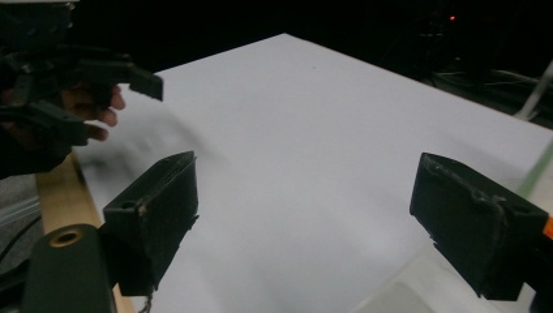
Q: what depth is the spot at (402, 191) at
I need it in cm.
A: Close to 30.3 cm.
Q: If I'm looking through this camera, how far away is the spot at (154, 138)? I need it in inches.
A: Close to 15.5 in.
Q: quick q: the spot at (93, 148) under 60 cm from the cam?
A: yep
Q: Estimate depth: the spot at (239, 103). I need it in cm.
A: Somewhere near 45.5 cm.
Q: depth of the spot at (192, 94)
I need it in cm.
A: It's 48.6 cm away.
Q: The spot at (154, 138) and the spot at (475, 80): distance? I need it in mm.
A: roughly 2069 mm
